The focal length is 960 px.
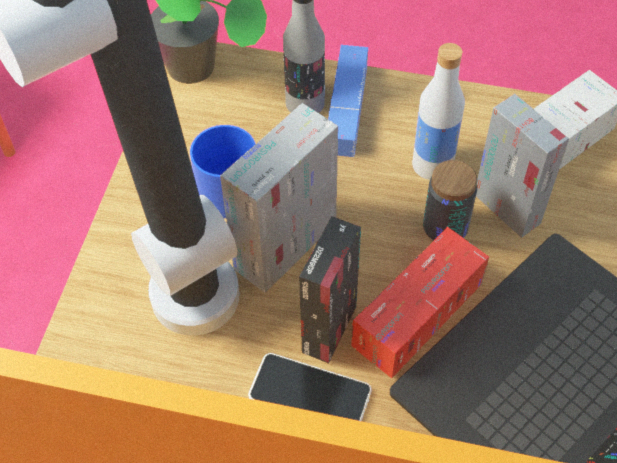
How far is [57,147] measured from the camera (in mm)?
2305

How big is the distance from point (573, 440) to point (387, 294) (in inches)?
11.14

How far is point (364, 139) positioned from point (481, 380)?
420mm

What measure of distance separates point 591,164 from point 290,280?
1.573 feet

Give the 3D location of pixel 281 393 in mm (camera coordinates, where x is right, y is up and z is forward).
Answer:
(-33, -201, 1199)

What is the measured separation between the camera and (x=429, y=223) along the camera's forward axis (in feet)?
4.286

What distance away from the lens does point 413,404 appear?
3.888 feet

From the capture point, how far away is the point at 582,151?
4.640 ft

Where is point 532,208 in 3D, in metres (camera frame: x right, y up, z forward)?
(0.298, 0.031, 1.280)

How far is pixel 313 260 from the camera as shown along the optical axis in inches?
43.03

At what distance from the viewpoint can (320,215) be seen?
1291 millimetres

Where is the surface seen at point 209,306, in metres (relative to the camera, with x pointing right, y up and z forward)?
(-0.127, -0.096, 1.239)

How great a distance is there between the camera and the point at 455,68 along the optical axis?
4.019ft

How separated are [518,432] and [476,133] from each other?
18.80 inches

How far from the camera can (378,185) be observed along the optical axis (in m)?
1.387

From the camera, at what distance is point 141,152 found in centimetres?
101.4

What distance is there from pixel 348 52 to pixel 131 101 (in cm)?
58.9
